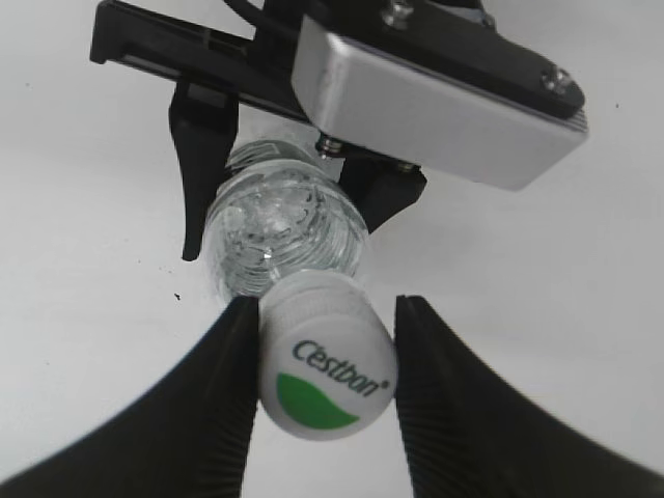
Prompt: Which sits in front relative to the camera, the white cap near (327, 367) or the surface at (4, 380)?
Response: Looks like the white cap near (327, 367).

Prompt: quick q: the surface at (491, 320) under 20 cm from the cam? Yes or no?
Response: No

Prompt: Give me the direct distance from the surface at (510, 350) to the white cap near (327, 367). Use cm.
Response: Around 24 cm.

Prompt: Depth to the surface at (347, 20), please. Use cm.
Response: I'd say 10 cm.

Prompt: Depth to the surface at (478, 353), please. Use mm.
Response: About 308 mm.

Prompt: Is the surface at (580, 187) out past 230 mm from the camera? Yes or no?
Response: Yes

